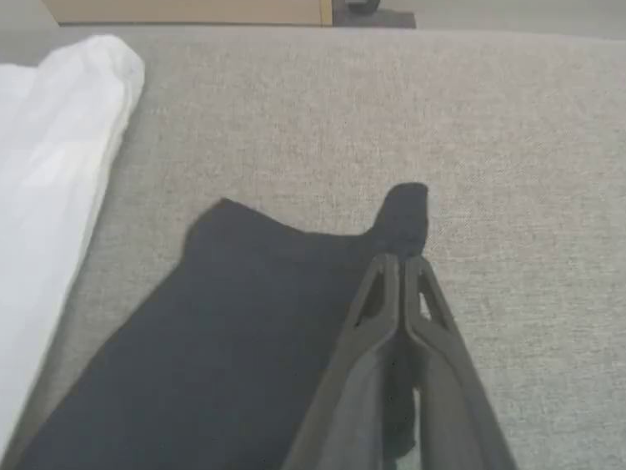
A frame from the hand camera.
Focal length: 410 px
Q: The spot at x=26, y=70 or the spot at x=483, y=316, farther from camera?
A) the spot at x=26, y=70
B) the spot at x=483, y=316
A: A
Q: am i right that the black sleeve at pixel x=227, y=330 is further from camera than the spot at x=297, y=1
A) No
B) Yes
A: A
Q: I need to know: is the spot at x=586, y=174 nearer the camera than the spot at x=570, y=346 is?
A) No
B) Yes
A: A
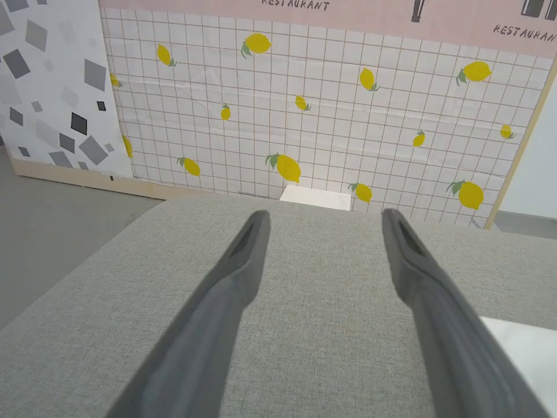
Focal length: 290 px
Q: am i right that the spot at x=123, y=335 is further from camera than the wall panel at pixel x=321, y=116
A) No
B) Yes
A: A
Q: I need to know: is the spot at x=99, y=233 nearer the camera than the spot at x=38, y=199 is?
A) No
B) Yes
A: B
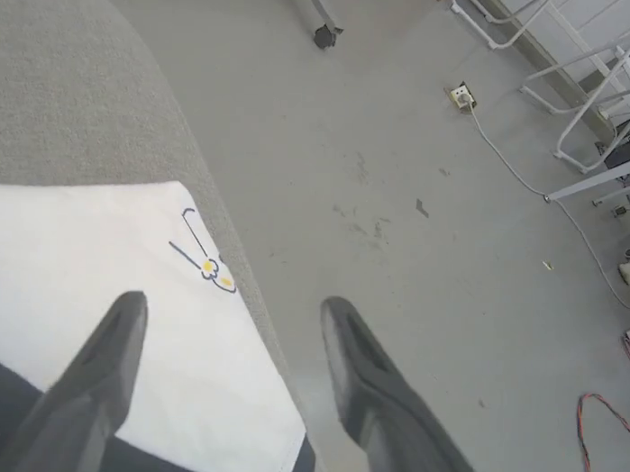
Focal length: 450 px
Q: am i right that the spot at x=102, y=285 is further from camera than the spot at x=156, y=170
A) No
B) Yes
A: A
Q: I need to know: is the spot at x=46, y=111 nearer the camera than the folded white-and-black shirt at pixel x=45, y=249 is?
A) Yes
B) No
A: B
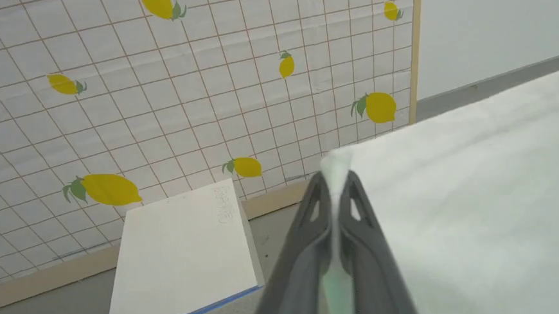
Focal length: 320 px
Q: am i right that the white board at pixel x=182, y=259 is further from camera than the spot at x=344, y=103
A) No
B) Yes
A: A
Q: I need to know: is the spot at x=457, y=69 nearer the camera than the spot at x=105, y=95 is?
A) No
B) Yes
A: A
